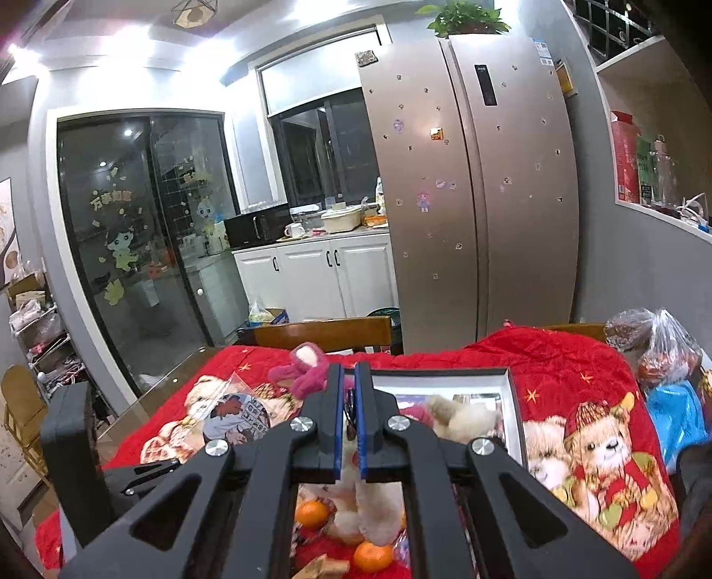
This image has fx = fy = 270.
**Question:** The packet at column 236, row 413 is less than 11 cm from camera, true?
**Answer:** No

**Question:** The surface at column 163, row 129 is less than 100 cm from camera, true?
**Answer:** No

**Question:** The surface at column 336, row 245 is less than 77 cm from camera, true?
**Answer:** No

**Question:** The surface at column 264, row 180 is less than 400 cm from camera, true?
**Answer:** Yes

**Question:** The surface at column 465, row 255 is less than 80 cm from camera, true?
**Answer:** No

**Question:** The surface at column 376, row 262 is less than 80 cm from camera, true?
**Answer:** No

